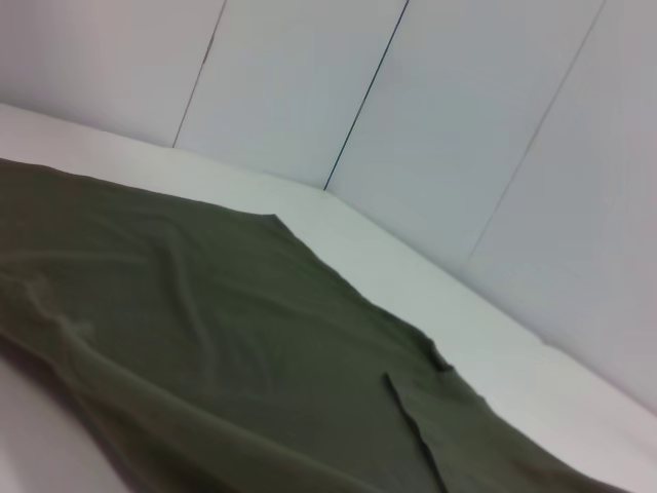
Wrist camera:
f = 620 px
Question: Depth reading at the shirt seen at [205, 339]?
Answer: Approx. 19.7 inches.

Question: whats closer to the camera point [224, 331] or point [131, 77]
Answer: Point [224, 331].

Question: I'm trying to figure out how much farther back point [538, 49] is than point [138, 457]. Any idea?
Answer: Approx. 28.9 inches.

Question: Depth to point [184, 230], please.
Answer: Approx. 28.4 inches.

